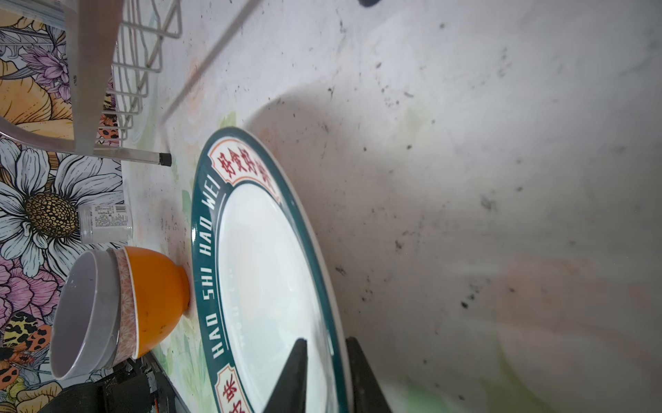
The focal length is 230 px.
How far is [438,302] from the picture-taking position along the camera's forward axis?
0.285 ft

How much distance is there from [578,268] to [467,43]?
2.74 inches

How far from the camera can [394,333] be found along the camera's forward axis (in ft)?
0.328

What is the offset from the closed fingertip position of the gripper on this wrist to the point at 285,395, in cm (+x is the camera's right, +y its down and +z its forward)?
(-0.9, -0.5, -3.1)

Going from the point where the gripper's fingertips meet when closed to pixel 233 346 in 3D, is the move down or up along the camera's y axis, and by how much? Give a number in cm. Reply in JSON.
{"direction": "down", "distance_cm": 4.8}

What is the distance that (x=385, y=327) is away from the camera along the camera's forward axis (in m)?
0.103

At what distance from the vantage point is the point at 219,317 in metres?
0.202

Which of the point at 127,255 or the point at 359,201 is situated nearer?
the point at 359,201

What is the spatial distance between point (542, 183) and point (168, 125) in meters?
0.372

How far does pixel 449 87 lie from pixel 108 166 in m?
0.846

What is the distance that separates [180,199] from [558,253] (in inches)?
13.02

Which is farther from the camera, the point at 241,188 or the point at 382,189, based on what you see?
the point at 241,188

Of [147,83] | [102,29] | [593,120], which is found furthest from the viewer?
[147,83]

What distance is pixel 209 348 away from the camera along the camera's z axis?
20.0cm

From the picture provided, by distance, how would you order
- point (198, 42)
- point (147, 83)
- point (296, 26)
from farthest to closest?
point (147, 83) → point (198, 42) → point (296, 26)

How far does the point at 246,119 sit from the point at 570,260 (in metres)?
0.179

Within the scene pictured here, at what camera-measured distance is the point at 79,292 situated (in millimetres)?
267

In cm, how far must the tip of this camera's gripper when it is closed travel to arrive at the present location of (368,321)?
2.7

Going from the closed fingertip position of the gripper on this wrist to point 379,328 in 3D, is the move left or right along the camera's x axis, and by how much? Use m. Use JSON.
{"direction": "right", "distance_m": 0.026}

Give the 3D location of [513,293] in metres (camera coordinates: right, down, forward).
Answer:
(0.058, 0.022, 0.072)

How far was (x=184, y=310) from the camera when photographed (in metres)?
0.286

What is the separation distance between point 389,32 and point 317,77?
4.0cm

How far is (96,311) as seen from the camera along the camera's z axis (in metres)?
0.204

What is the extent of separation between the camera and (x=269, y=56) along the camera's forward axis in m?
0.143

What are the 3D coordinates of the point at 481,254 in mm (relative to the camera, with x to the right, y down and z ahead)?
(52, 11, 76)

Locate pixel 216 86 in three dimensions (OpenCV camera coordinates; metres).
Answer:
(-0.092, -0.106, 0.197)

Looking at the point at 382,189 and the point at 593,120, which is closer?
the point at 593,120
